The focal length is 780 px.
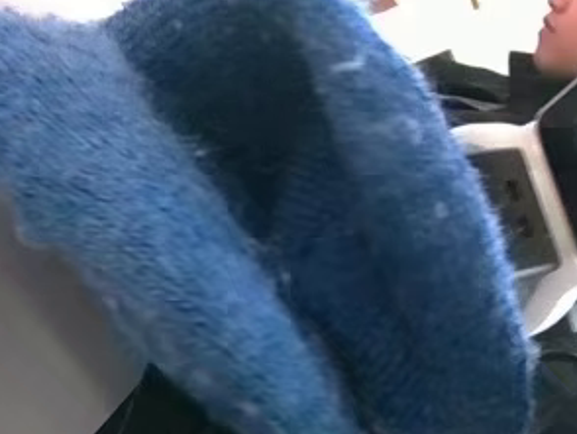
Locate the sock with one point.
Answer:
[256,209]

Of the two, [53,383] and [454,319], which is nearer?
[454,319]

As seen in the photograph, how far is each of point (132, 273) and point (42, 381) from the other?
0.127 ft

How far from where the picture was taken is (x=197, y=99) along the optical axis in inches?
3.16

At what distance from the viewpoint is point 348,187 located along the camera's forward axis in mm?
75

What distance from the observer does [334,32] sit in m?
0.070

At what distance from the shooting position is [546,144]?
17.3cm

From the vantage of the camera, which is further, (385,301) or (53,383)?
(53,383)

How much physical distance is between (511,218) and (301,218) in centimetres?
11.5

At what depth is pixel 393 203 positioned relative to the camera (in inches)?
2.71

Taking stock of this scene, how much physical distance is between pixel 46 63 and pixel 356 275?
3.4cm

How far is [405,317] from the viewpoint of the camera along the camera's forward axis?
0.240 ft

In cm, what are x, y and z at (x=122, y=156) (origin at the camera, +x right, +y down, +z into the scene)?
(-1.4, -0.5, 6.8)

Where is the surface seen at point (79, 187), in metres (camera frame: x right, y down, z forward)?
(-0.017, -0.002, 0.066)

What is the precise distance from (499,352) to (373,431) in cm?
1.6

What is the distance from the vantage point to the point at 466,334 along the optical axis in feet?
0.238

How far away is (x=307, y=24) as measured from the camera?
71mm
